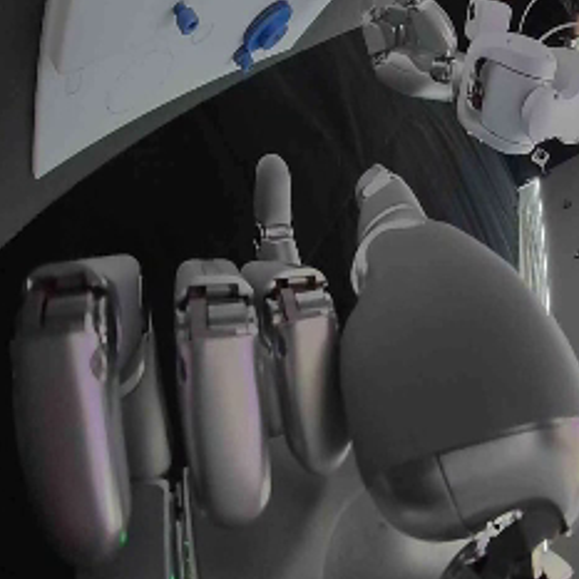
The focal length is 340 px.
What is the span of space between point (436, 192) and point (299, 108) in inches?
31.54

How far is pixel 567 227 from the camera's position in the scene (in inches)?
69.35

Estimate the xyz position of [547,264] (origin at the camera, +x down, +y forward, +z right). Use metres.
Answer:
(-0.083, 1.764, 1.698)

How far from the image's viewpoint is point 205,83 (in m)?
0.333

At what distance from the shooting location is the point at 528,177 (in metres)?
2.290

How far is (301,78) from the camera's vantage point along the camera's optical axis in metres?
0.957

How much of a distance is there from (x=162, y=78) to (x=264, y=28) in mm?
116

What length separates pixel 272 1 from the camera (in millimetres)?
271

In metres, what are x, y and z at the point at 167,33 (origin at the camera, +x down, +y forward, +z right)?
(-0.134, 0.192, -0.088)

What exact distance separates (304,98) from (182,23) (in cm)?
86.2

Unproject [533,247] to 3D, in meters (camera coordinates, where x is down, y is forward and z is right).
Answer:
(-0.198, 1.940, 1.723)

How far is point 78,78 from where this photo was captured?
17.1 centimetres

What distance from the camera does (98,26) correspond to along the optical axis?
131mm

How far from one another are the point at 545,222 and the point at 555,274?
0.516 meters

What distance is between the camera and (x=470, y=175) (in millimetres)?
1728

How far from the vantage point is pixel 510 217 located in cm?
207.3
